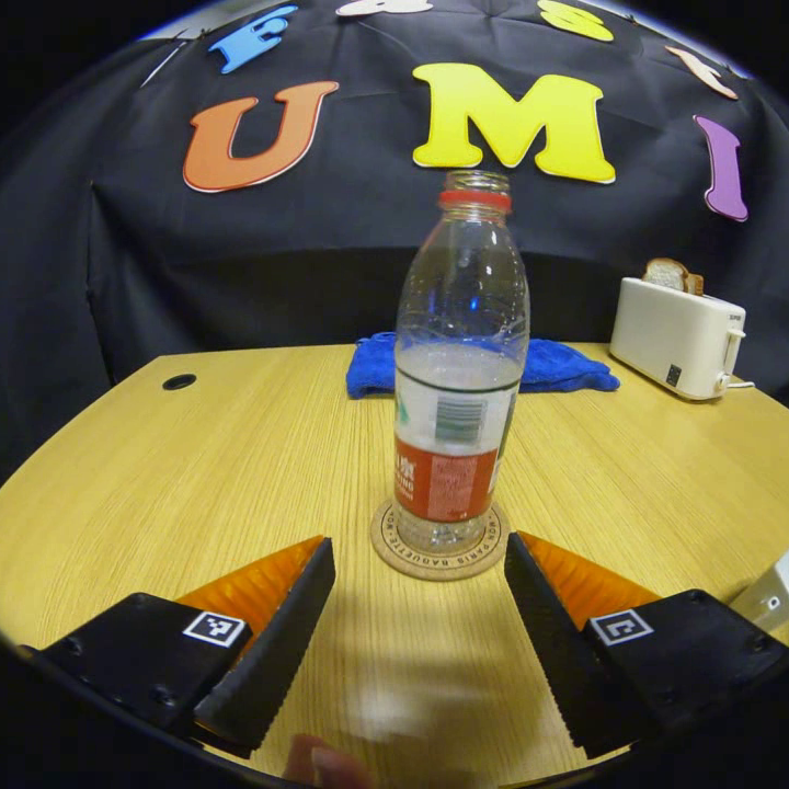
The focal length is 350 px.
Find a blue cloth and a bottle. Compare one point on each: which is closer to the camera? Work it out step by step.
Blue cloth: pixel (562, 370), depth ≈ 39.6 cm
Bottle: pixel (465, 299), depth ≈ 12.3 cm
Comparison: 12.3 < 39.6
Answer: bottle
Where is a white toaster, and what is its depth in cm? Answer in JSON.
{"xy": [678, 330], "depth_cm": 34.9}
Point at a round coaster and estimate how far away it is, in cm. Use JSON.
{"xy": [425, 565], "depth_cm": 18.4}
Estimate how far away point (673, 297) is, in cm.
34.5
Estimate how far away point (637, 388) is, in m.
0.41
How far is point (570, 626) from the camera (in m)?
0.07
